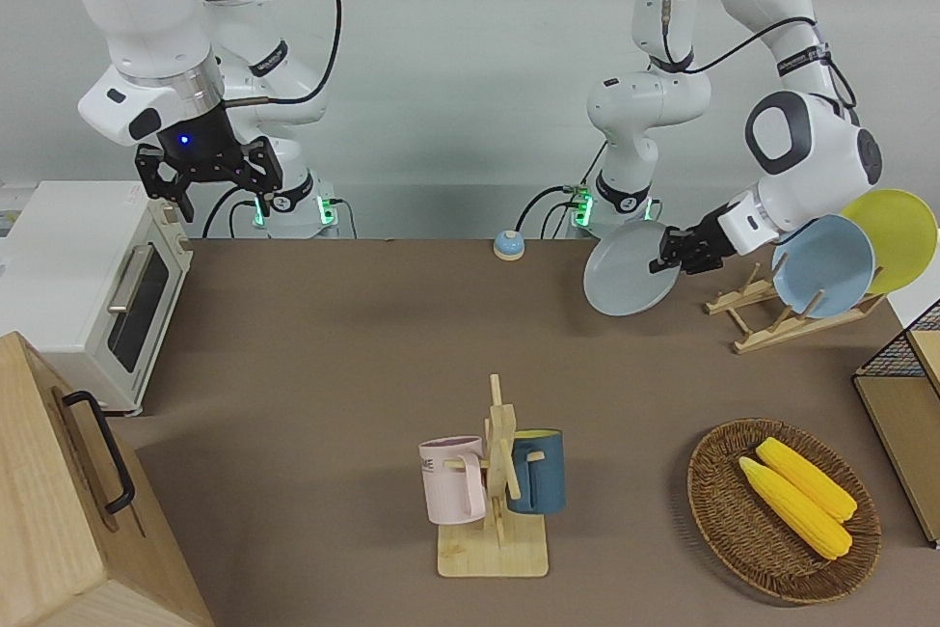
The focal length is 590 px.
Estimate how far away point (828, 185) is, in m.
0.763
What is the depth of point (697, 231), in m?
0.918
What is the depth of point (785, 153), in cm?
78.5
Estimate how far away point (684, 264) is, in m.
0.980
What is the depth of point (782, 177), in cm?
80.4
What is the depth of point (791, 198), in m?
0.798
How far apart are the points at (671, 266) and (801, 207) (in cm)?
23.6
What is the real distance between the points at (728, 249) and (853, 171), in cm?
19.3
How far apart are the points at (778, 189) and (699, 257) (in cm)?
17.2
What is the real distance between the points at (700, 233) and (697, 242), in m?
0.020
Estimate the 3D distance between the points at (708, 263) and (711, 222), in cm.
10.5
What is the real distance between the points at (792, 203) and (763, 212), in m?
0.040
